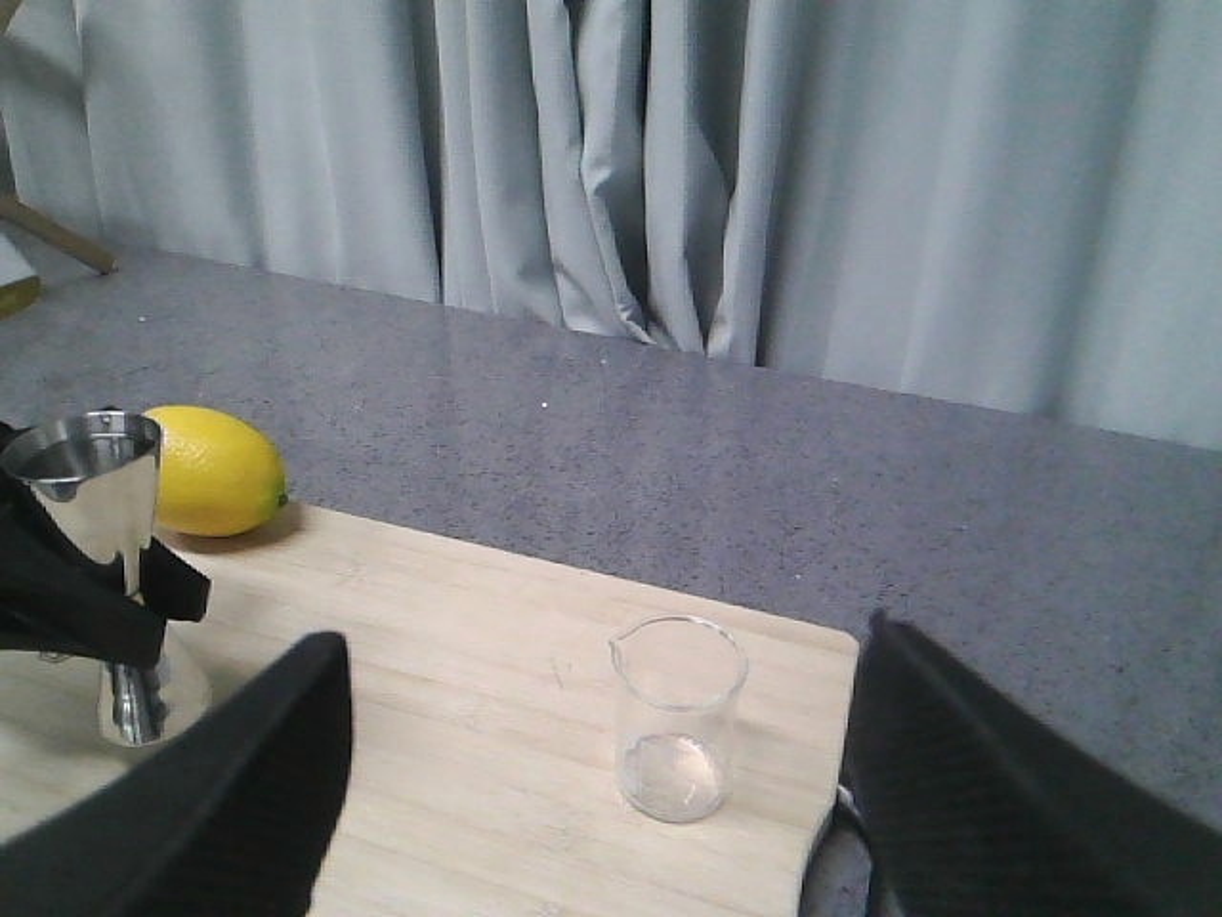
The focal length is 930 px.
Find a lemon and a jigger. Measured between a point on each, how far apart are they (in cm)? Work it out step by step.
Lemon: at (222, 469), depth ≈ 45.4 cm
Jigger: at (83, 469), depth ≈ 31.8 cm
Offset in the image plane ≈ 1.2 cm
Depth offset = 45.4 - 31.8 = 13.6 cm
Total distance = sqrt(offset in the image plane^2 + depth offset^2) = sqrt(1.2^2 + 13.6^2) = 13.7 cm
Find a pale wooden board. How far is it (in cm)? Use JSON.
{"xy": [485, 807], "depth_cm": 34.7}
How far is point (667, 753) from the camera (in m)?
0.346
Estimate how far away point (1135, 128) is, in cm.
59.9
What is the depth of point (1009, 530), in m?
0.550
